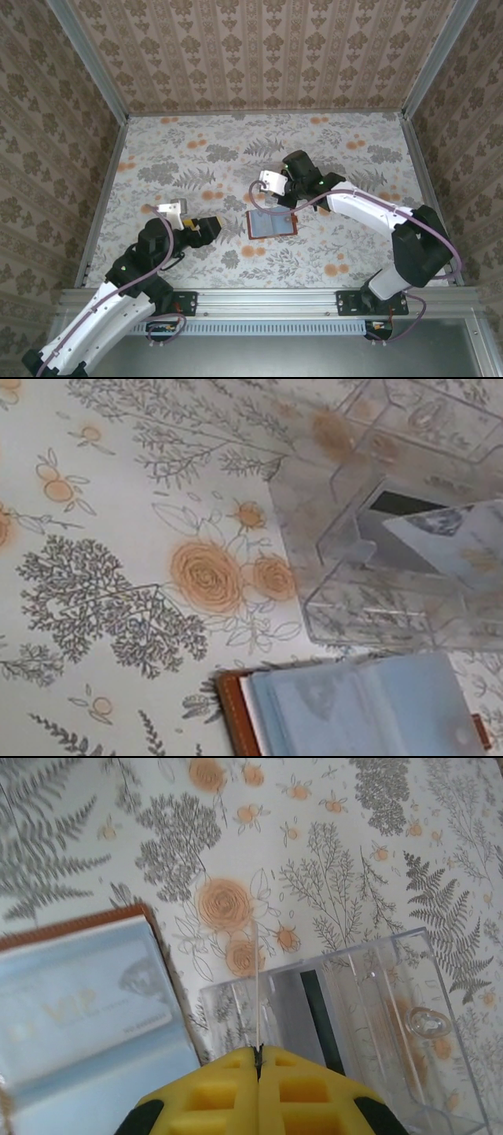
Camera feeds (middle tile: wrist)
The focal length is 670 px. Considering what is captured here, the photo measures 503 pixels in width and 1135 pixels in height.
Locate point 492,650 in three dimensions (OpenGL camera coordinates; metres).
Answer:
(0.161, -0.055, -0.435)

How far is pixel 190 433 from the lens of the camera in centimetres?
38.1

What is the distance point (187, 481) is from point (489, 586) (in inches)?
7.70

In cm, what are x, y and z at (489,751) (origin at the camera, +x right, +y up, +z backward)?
(14.4, -11.1, -38.4)

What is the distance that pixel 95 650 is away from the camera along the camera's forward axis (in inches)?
11.05

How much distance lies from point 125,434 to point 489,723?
10.59 inches

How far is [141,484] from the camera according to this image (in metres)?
0.342

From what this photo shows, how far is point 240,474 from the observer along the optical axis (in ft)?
1.269

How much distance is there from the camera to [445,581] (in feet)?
1.297

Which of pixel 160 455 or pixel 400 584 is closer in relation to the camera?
pixel 160 455

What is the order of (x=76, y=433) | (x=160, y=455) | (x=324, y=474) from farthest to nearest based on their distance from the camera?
(x=324, y=474) → (x=160, y=455) → (x=76, y=433)

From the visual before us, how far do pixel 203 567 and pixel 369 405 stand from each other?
22.9 cm

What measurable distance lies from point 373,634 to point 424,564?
1.95 inches

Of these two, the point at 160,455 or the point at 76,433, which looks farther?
the point at 160,455

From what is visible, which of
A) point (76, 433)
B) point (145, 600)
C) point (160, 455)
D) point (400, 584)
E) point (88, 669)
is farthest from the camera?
point (400, 584)

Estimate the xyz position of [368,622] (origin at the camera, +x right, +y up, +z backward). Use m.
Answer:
(0.067, -0.032, -0.381)

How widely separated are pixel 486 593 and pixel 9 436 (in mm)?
285

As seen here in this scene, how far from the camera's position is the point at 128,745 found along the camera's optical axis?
26.6 centimetres

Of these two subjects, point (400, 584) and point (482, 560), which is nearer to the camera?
point (482, 560)

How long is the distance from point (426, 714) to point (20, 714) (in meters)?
0.199

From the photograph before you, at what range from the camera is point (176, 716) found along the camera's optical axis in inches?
11.18

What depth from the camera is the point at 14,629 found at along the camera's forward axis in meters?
0.267

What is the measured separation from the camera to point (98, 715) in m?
0.266
